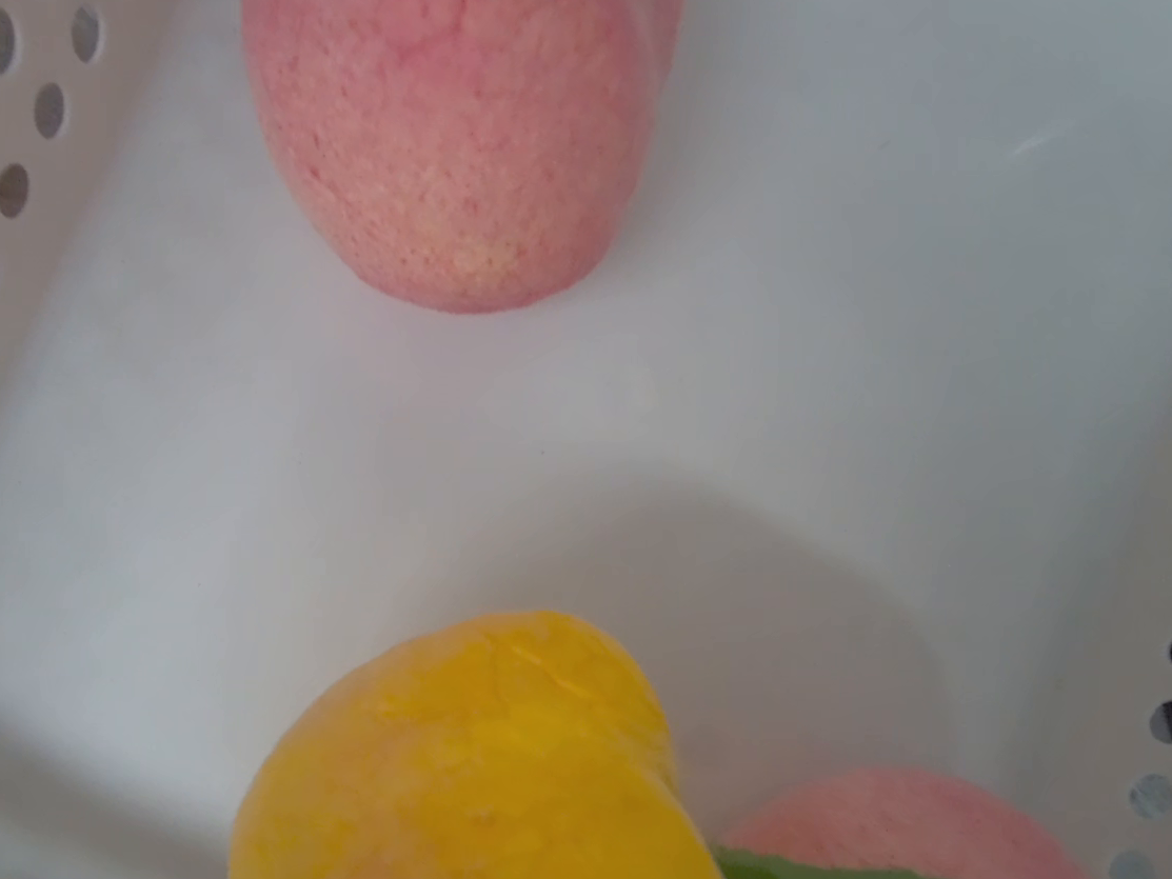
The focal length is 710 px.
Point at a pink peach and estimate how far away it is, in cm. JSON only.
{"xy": [460, 5], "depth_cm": 8.7}
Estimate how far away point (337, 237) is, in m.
0.109
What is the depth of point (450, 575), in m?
0.149
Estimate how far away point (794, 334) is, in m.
0.161
